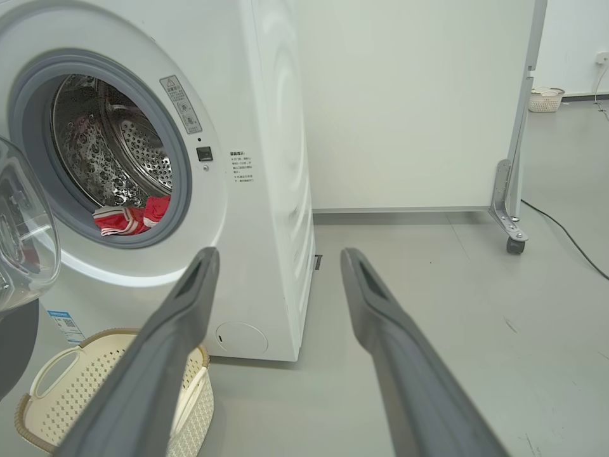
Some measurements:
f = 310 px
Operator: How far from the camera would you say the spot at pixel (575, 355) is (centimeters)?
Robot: I'd say 61 centimeters.
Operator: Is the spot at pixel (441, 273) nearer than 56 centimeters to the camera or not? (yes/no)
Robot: No.
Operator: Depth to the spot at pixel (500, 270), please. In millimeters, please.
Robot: That's 866 millimeters.
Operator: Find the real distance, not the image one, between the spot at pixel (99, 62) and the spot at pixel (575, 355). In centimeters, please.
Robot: Roughly 93 centimeters in a straight line.
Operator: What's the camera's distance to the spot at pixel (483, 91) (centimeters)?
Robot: It's 83 centimeters away.
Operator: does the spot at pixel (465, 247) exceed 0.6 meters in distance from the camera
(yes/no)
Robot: Yes.
